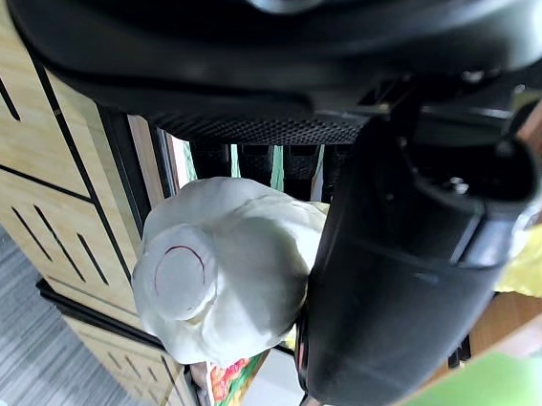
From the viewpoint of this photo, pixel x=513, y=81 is 46 mm away.
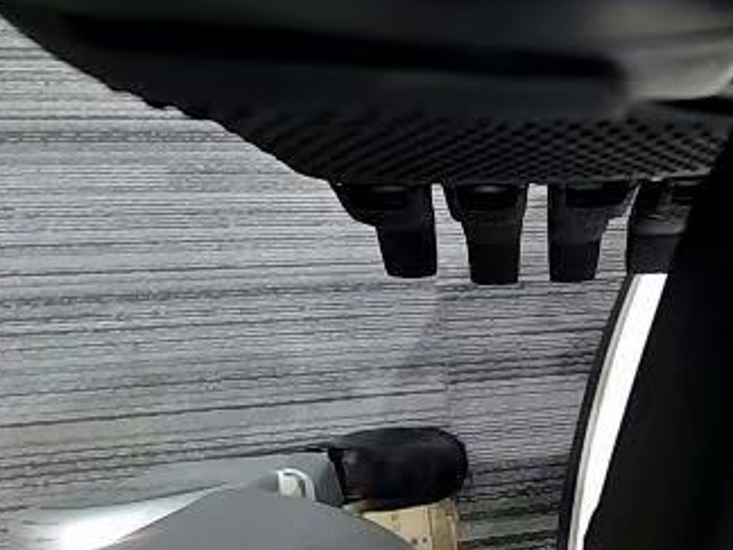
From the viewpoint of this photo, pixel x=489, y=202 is 125 mm away.
